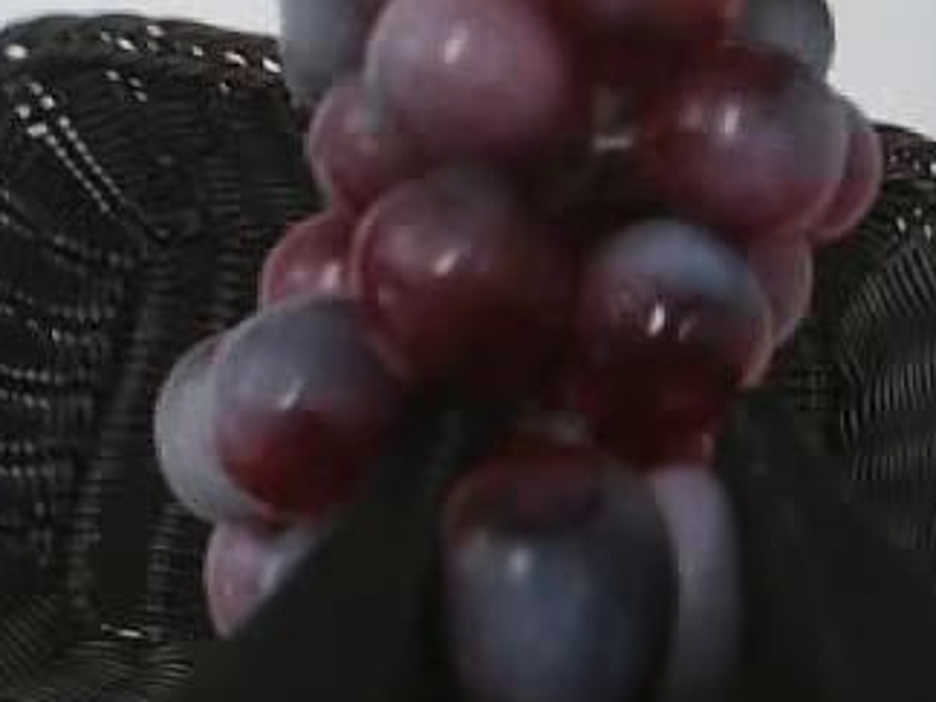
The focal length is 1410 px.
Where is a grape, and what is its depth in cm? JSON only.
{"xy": [310, 403], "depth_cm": 10.7}
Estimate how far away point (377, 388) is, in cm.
10.8
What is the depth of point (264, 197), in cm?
42.9
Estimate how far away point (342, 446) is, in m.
0.107
